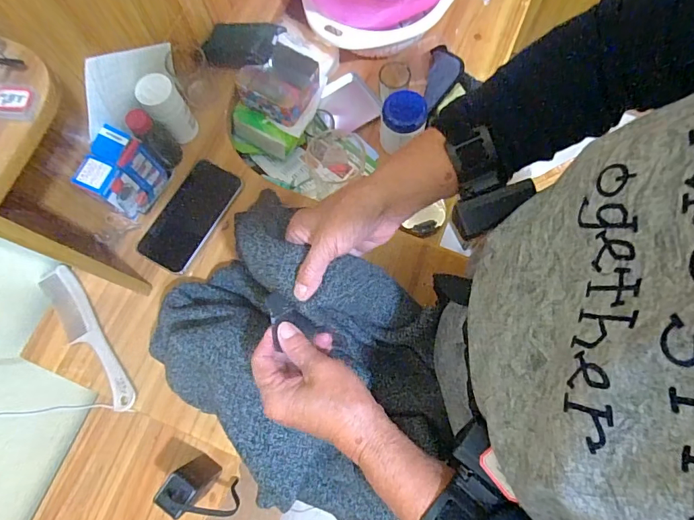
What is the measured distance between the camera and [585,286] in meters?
0.255

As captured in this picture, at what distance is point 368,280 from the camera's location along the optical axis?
414mm

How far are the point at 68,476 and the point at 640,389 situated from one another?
0.904 meters

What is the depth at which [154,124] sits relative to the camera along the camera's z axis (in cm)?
57.7

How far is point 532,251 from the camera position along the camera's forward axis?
0.982ft

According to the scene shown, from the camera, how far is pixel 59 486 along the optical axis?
757 millimetres

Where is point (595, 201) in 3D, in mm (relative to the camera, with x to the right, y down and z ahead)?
(149, -35, 259)

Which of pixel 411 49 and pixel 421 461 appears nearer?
pixel 421 461

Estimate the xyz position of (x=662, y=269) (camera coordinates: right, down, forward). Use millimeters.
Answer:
(154, 4, 210)

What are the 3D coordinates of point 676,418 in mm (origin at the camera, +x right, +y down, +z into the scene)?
(140, 67, 183)

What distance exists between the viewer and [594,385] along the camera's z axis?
215 millimetres

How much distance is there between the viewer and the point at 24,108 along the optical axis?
338 millimetres

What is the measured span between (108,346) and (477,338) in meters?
0.476

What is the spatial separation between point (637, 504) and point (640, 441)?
2.7cm

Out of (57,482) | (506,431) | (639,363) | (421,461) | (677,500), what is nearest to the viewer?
(677,500)

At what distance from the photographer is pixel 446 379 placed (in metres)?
0.417

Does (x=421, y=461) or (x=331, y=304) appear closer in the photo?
(x=421, y=461)

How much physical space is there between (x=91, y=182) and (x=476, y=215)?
1.491 feet

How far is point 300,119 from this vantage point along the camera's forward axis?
68.2 centimetres

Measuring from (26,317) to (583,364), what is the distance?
677 mm

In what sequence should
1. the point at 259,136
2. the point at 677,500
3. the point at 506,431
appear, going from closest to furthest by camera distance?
the point at 677,500, the point at 506,431, the point at 259,136

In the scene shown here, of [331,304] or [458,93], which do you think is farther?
[458,93]

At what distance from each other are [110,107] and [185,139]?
0.379 feet
